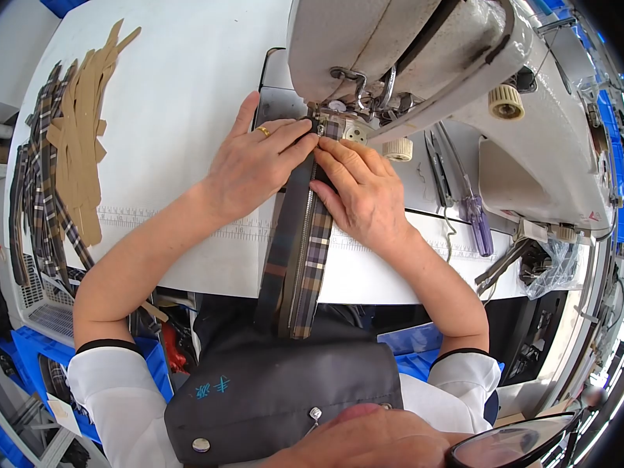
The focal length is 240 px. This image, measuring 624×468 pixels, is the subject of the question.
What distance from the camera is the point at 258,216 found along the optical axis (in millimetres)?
250

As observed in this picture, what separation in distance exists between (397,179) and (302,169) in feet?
0.325

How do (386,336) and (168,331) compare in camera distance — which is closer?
(386,336)

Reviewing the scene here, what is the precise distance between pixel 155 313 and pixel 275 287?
0.427 metres

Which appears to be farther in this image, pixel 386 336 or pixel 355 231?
pixel 386 336

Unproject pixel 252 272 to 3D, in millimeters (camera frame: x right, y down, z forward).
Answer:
(-64, 42, 255)

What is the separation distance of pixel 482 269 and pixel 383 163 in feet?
0.879

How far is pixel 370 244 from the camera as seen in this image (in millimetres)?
247

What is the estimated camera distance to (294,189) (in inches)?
9.07

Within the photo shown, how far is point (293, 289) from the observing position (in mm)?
263

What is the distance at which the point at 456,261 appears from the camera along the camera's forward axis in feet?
1.022

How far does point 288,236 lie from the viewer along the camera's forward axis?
24.5 centimetres

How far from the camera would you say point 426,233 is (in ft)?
0.972

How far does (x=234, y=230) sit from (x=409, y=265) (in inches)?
7.67

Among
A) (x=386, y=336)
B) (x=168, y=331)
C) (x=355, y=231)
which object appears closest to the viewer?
(x=355, y=231)

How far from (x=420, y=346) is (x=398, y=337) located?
3.97 inches

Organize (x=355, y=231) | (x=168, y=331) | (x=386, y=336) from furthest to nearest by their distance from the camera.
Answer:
(x=168, y=331) → (x=386, y=336) → (x=355, y=231)

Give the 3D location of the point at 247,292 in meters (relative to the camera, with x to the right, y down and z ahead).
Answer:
(-0.072, 0.066, 0.256)

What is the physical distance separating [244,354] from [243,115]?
23.6 cm

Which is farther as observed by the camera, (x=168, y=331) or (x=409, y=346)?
(x=168, y=331)

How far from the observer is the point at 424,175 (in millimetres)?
280

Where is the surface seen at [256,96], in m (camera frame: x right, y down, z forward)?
(-0.045, -0.117, 0.176)

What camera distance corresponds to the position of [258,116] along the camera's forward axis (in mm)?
236
